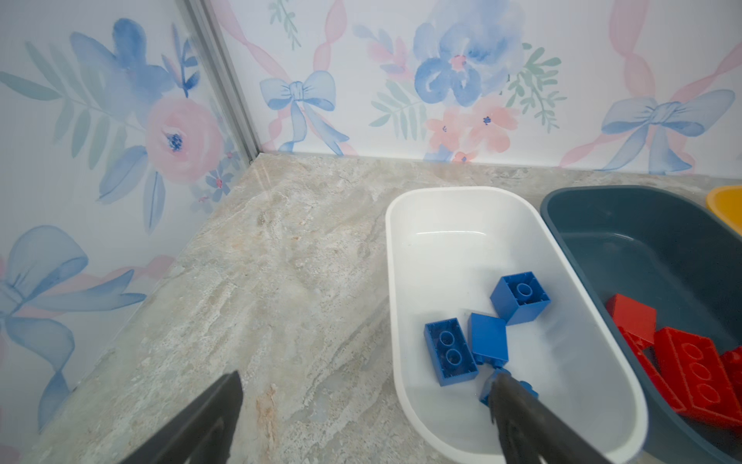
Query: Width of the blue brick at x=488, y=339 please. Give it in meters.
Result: Roughly 0.035 m.
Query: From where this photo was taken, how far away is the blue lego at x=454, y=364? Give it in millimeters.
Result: The camera is 227 mm from the blue lego at x=454, y=364.
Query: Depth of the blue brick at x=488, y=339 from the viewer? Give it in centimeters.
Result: That's 24.7 cm.
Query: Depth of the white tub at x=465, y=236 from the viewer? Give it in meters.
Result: Its depth is about 0.343 m.
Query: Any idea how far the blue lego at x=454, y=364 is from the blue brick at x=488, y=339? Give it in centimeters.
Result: 4.6 cm or so.
